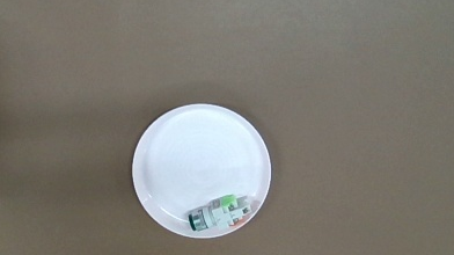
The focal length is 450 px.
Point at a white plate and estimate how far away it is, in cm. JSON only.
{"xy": [199, 153], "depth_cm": 60.8}
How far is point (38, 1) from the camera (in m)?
0.593
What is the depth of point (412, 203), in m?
0.606
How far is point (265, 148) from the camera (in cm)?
59.1
